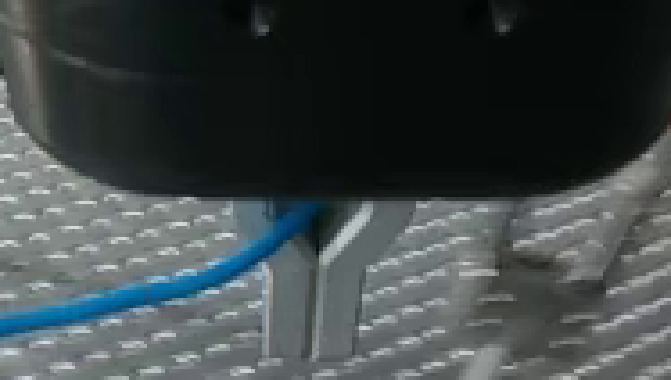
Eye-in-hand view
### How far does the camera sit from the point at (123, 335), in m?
0.379

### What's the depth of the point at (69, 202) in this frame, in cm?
44.1

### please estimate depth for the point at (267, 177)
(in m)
0.093

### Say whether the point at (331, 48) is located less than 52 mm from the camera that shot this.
nope

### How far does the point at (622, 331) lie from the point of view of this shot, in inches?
18.0

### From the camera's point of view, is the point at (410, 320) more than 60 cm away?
nope

